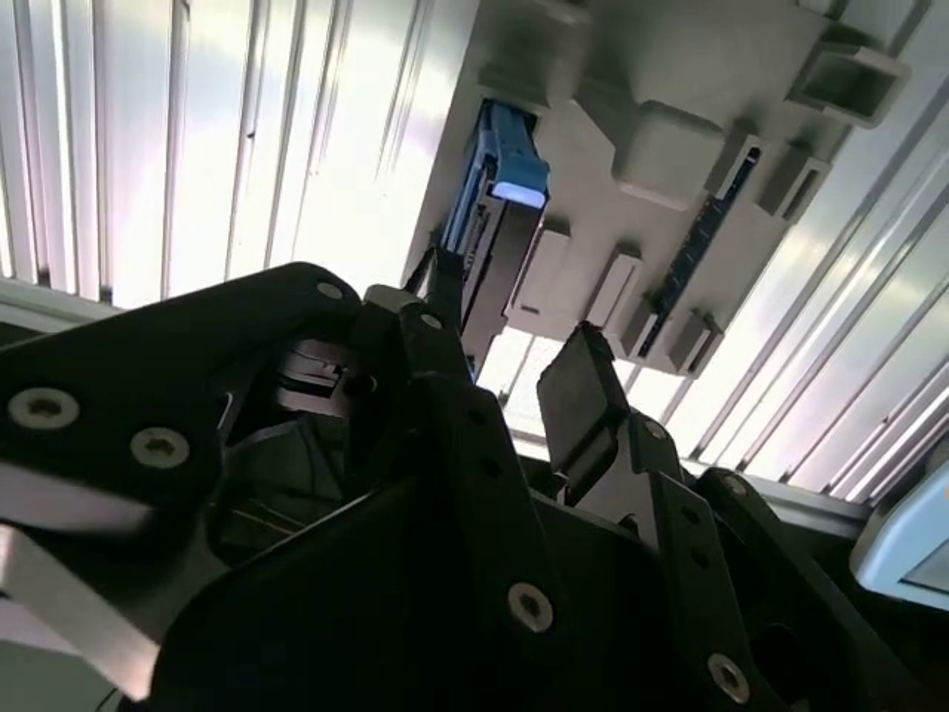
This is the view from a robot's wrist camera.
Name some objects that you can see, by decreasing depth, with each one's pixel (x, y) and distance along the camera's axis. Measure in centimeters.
- light blue plastic device: [902, 552]; 44.9 cm
- blue black connector: [503, 165]; 18.5 cm

